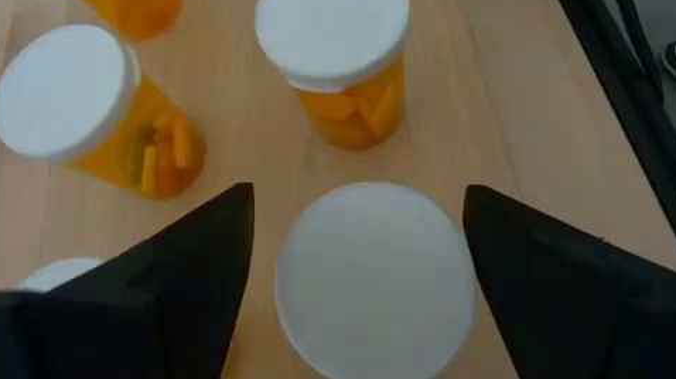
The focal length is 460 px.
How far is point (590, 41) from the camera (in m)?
0.237
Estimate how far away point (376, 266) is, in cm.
8.8
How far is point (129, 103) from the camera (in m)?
0.142
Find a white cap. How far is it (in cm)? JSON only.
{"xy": [374, 269], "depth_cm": 8.8}
